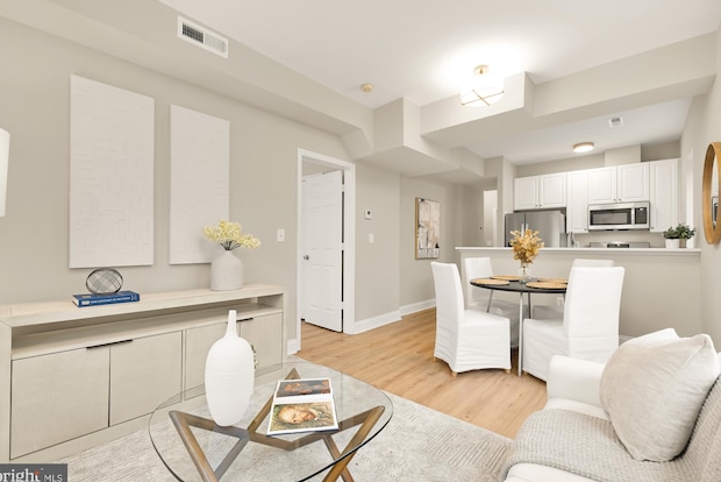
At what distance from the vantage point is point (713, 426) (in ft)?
3.03

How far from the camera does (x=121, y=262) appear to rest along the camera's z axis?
2.38 m

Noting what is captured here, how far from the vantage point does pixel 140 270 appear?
250 cm

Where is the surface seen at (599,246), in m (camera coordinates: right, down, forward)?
(3.80, 0.08, 5.47)

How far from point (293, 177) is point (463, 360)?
2.36 metres

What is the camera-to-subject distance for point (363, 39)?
104 inches

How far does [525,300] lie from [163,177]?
4.12 m

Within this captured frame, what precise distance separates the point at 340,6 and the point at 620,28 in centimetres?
203

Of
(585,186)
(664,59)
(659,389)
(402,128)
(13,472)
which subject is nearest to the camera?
(659,389)

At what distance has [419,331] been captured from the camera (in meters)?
4.39

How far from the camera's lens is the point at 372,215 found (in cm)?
454

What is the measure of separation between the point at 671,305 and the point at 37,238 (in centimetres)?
514

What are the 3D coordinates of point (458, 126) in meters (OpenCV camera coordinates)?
(1.04, -1.21, 3.64)

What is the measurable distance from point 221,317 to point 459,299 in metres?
1.91

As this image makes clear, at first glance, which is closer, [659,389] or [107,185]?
[659,389]

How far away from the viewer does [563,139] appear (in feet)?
16.0

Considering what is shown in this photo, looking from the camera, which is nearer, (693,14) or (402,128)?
(693,14)

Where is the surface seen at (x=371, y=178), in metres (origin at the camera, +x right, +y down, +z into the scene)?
(0.15, -0.82, 4.52)

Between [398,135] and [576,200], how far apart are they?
3.54 metres

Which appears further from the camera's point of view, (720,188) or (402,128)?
(402,128)

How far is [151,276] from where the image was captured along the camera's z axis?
2551mm

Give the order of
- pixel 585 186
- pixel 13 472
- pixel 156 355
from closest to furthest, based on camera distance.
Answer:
pixel 13 472
pixel 156 355
pixel 585 186

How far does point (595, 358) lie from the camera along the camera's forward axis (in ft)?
8.85
